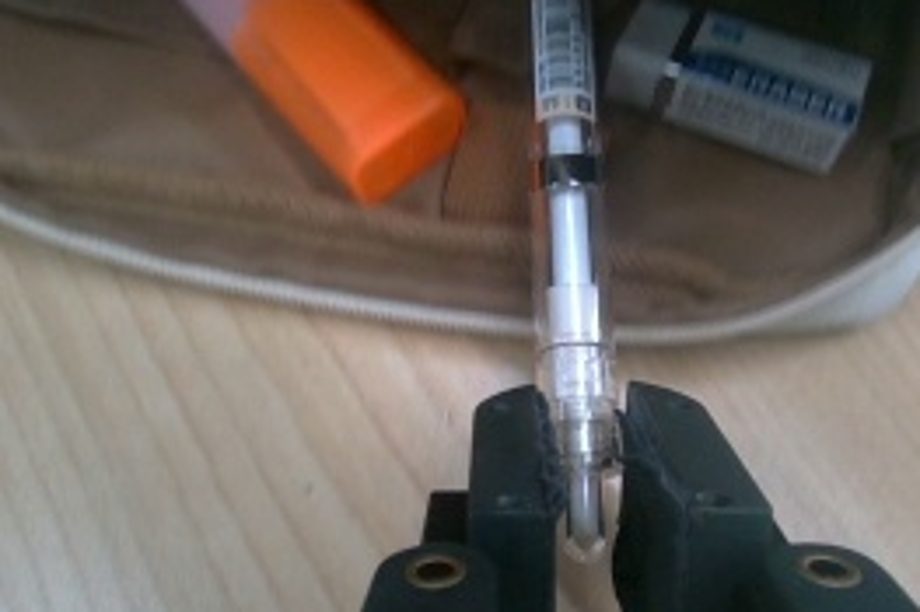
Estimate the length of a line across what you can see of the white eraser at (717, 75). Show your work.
Physical span ≈ 4.3 cm
Edge pixels: (616, 43), (859, 122)
Span in pixels = √((859 − 616)² + (122 − 43)²) = 256 px
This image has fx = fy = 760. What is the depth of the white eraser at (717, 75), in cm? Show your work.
Distance from the camera = focal length × physical span ÷ span in pixels = 760 × 4.3 ÷ 256 = 12.8 cm
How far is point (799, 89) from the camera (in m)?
0.128
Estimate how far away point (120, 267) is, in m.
0.140
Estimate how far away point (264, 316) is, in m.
0.136
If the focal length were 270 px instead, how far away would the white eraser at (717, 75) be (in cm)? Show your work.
Distance from the camera = focal length × physical span ÷ span in pixels = 270 × 4.3 ÷ 256 = 4.5 cm
